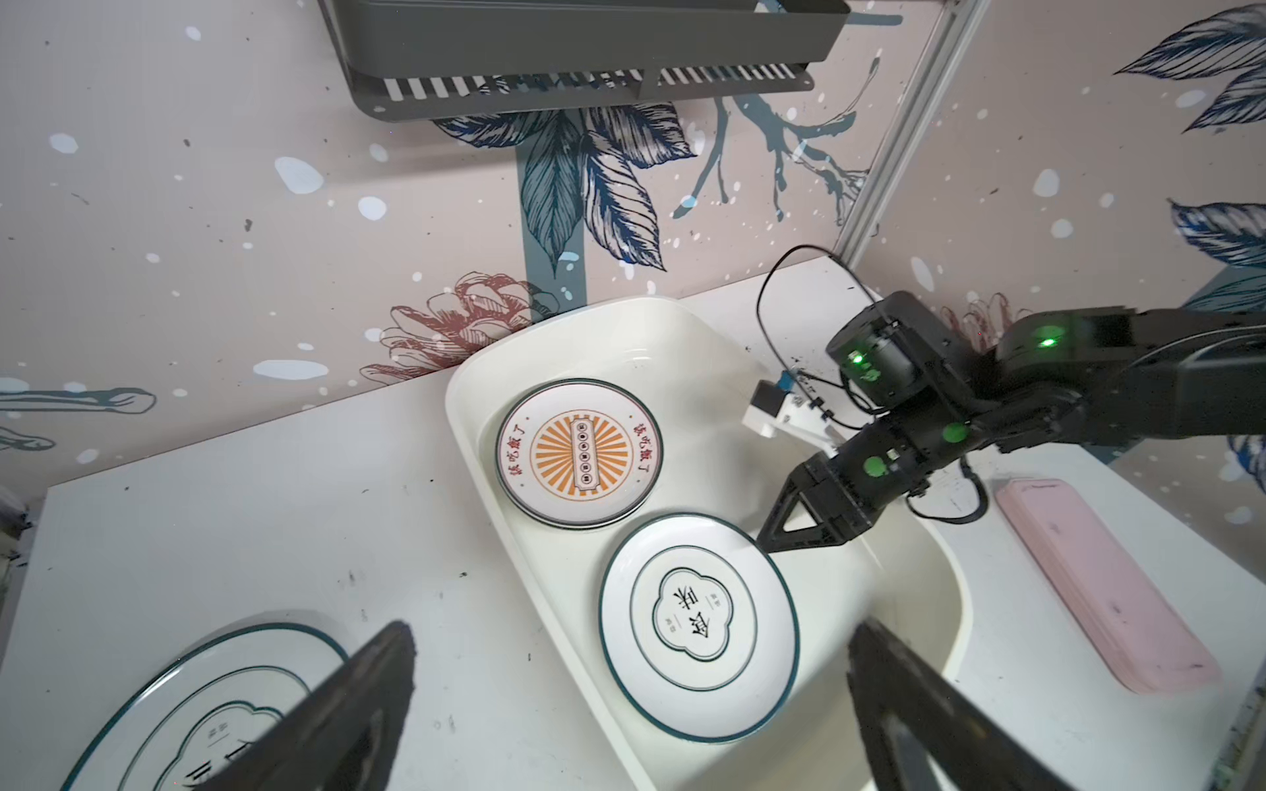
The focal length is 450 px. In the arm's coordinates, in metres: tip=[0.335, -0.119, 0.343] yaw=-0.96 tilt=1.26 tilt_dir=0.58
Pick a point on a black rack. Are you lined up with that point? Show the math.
Black rack: pixel (437, 58)
Where the gripper would land, going straight down: below the picture
Error right in the picture ≈ -0.112 m
Error up in the picture ≈ 0.285 m
Picture right, in the arm's axes = (cos(yaw), sin(yaw)) = (cos(-0.96), sin(-0.96)) = (0.574, -0.819)
Picture up, in the arm's axes = (-sin(yaw), cos(yaw)) = (0.819, 0.574)
Move = error right × picture right + error up × picture up = -0.112 × (0.574, -0.819) + 0.285 × (0.819, 0.574) = (0.169, 0.255) m
Target = tip + move = (0.335, -0.119) + (0.169, 0.255) = (0.504, 0.136) m
Distance to move = √(0.169² + 0.255²) = 0.306 m
Lined up (within 0.02 m)? 0.306 ≥ 0.02, so no
